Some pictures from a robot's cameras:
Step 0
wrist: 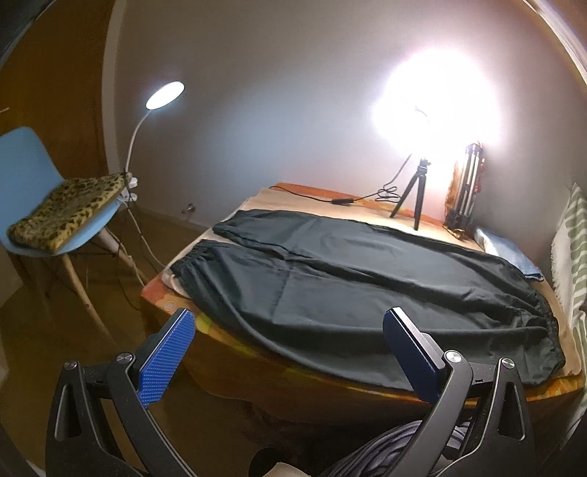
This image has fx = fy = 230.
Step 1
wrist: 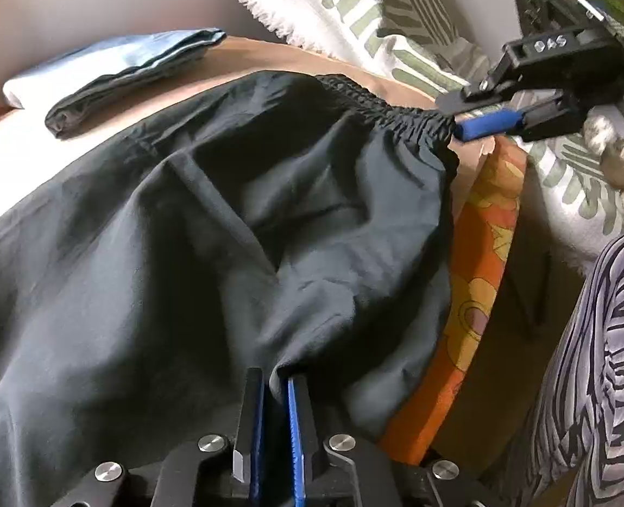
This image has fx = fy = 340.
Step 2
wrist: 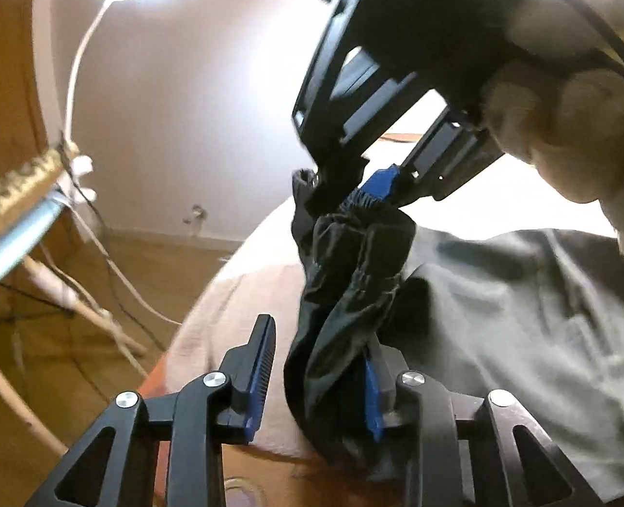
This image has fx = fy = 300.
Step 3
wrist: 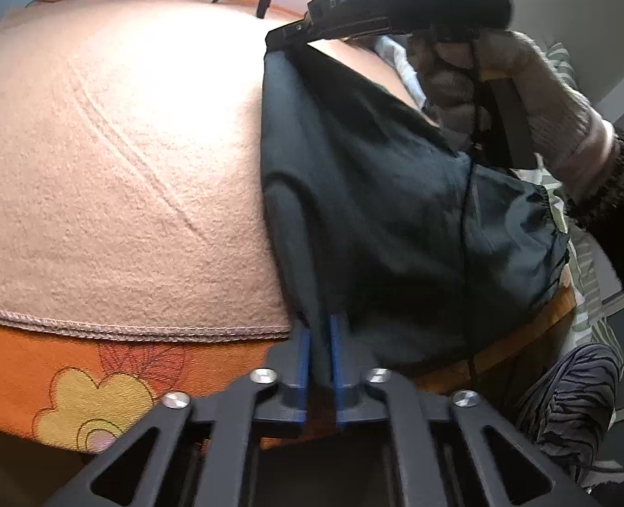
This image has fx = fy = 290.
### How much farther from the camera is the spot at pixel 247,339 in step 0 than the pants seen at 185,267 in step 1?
136 millimetres.

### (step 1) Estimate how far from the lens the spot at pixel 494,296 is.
169 millimetres.

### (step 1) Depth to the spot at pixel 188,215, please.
141 millimetres.

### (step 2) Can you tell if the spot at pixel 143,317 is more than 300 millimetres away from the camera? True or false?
True.

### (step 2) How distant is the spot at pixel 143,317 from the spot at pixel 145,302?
55 millimetres.

